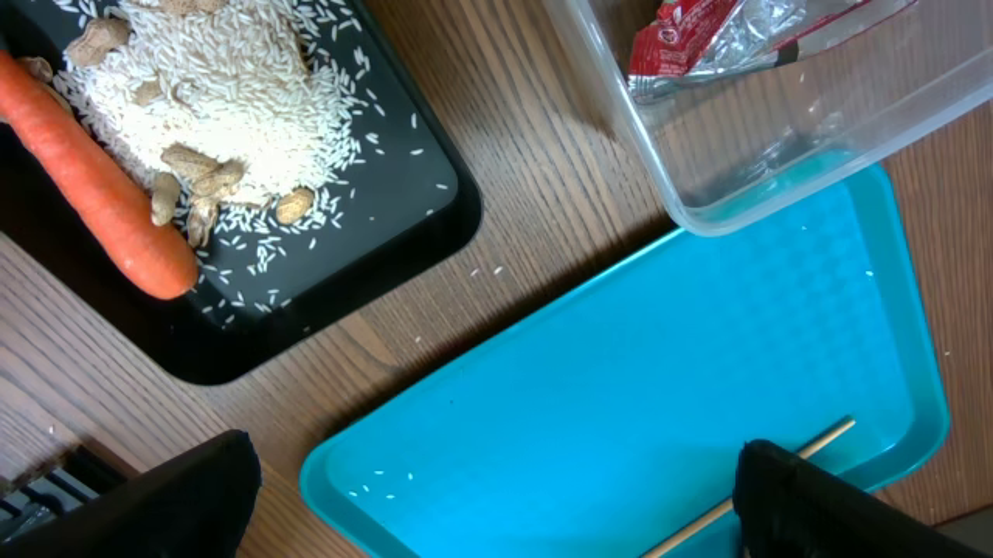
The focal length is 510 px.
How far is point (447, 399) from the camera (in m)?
0.333
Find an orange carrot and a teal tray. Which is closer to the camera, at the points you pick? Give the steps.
Orange carrot: at (93, 185), depth ≈ 22.7 cm
Teal tray: at (622, 386), depth ≈ 34.5 cm
Comparison: 22.7 < 34.5
Closer to the camera: orange carrot
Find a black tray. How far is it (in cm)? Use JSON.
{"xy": [357, 265], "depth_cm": 28.3}
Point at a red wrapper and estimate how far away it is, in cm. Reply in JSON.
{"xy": [681, 31], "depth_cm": 20.6}
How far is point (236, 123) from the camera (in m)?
0.233
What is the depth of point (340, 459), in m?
0.345
